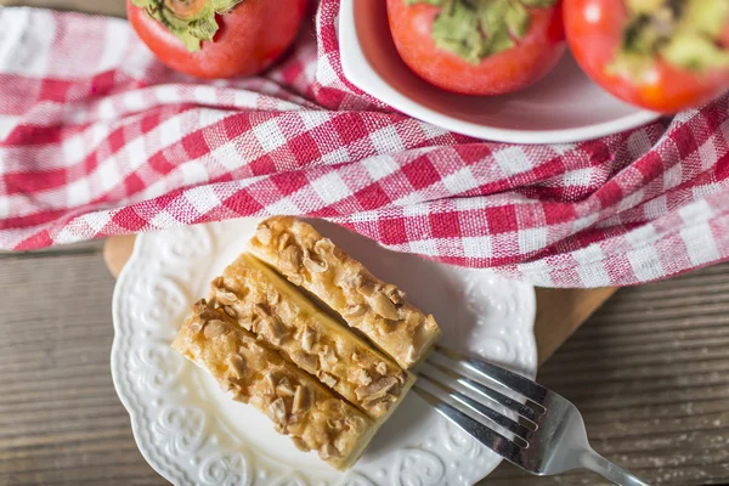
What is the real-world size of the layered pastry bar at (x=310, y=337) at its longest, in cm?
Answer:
7.4 centimeters
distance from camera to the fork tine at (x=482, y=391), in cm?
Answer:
34.5 centimeters
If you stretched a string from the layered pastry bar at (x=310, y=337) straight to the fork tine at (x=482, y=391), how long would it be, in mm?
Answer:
62 millimeters
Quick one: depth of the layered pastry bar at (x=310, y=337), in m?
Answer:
0.342 meters
